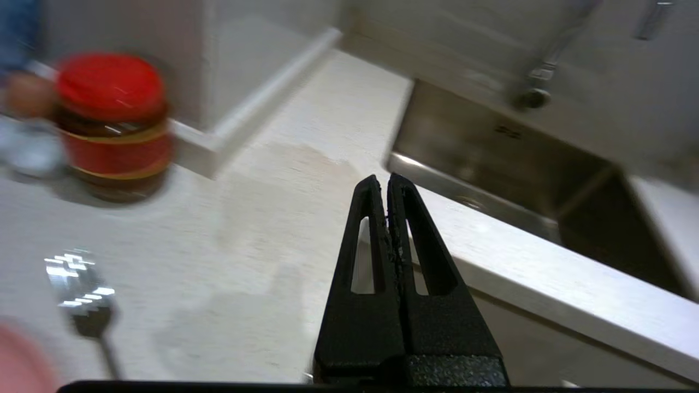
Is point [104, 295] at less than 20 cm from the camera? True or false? false
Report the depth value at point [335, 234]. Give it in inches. around 15.6 in
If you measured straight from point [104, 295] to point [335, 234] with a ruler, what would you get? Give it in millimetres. around 220 mm
